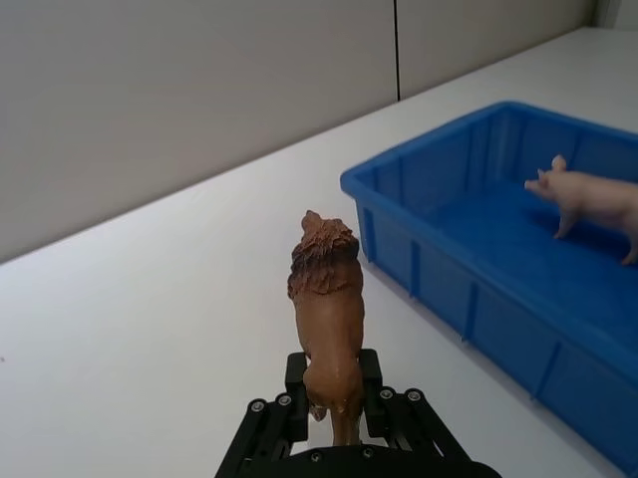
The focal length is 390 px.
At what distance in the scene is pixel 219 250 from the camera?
33.6 centimetres

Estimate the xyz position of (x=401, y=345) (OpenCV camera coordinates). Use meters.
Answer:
(0.050, 0.069, 0.241)

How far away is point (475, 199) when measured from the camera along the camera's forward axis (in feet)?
1.11

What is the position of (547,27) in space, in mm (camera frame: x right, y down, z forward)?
(381, -345, 652)

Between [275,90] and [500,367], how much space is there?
37.0cm

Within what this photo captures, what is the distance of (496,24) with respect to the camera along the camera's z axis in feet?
1.95

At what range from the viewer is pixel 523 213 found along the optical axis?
31.5 centimetres

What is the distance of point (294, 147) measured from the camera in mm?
470

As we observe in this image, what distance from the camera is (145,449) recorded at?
0.21m

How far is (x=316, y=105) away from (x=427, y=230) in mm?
330

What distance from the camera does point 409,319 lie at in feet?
0.84

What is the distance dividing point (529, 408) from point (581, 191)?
14.8 cm

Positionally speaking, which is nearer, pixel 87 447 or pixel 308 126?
pixel 87 447

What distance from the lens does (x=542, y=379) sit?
187 mm

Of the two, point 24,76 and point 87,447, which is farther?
point 24,76

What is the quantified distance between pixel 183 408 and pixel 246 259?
12.7cm

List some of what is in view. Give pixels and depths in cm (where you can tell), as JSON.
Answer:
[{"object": "reddish-brown doll", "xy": [327, 315], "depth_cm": 16.1}, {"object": "blue box", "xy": [440, 267]}, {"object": "pale pink doll", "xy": [595, 200], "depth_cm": 25.4}]
